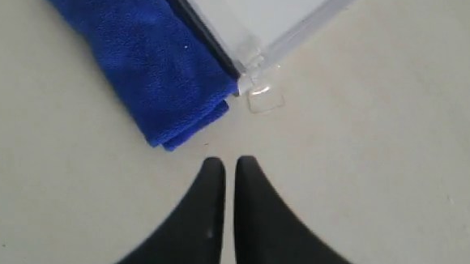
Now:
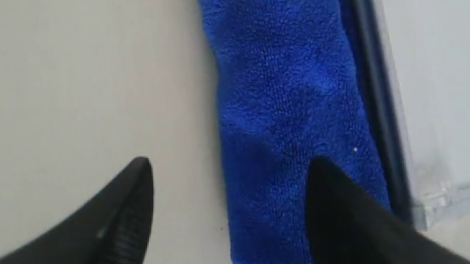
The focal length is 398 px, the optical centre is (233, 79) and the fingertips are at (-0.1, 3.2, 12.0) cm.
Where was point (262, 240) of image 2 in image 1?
[155, 118]
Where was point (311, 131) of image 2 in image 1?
[151, 45]
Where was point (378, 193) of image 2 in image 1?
[210, 64]
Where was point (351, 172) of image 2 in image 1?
[188, 60]
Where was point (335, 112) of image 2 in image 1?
[163, 31]
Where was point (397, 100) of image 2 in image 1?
[197, 10]
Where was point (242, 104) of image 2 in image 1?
[106, 49]
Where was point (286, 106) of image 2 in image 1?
[130, 38]
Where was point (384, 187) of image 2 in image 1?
[213, 60]
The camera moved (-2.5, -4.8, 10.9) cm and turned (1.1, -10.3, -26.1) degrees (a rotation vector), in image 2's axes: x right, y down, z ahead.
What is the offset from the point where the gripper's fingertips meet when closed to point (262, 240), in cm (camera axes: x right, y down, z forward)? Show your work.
Match in image 1: (155, 118)
Lens distortion: small
Corrected for the turn = (155, 118) rotated by (-1.1, 10.3, 26.1) degrees = (214, 103)
Disparity in y = 103 - 240 = -137 px
Pixels from centre = 103 - 79 = 24 px
Depth = (focal length × move down - pixels from centre × move ahead) / disparity = (398 × (-4.8) - 24 × 10.9) / (-137) = (-1910.4 - 261.6) / (-137) = -2172 / (-137) = 15.9 cm
Right of the camera = (x - centre x) × depth / focal length = (262 - 233) × 15.9 / 398 = 1.2 cm
Down from the camera = (y - centre y) × depth / focal length = (240 - 79) × 15.9 / 398 = 6.4 cm
Offset = (right, down, depth) - fingertips = (1.2, 6.4, 15.9) - (-0.1, 3.2, 12.0) = (1.3, 3.2, 3.9) cm
Would closing now pinch that exact spot? no
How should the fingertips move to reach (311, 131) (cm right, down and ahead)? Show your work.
Match in image 1: (151, 45)
Lens distortion: small
Corrected for the turn = (151, 45) rotated by (-1.1, 10.3, 26.1) degrees = (242, 37)
Disparity in y = 37 - 131 = -94 px
Pixels from centre = 37 - 79 = -42 px
Depth = (focal length × move down - pixels from centre × move ahead) / disparity = (398 × (-4.8) - (-42) × 10.9) / (-94) = (-1910.4 - (-457.8)) / (-94) = -1452.6 / (-94) = 15.5 cm
Right of the camera = (x - centre x) × depth / focal length = (311 - 233) × 15.5 / 398 = 3.0 cm
Down from the camera = (y - centre y) × depth / focal length = (131 - 79) × 15.5 / 398 = 2.0 cm
Offset = (right, down, depth) - fingertips = (3.0, 2.0, 15.5) - (-0.1, 3.2, 12.0) = (3.1, -1.2, 3.5) cm
Would closing now pinch that exact spot? no
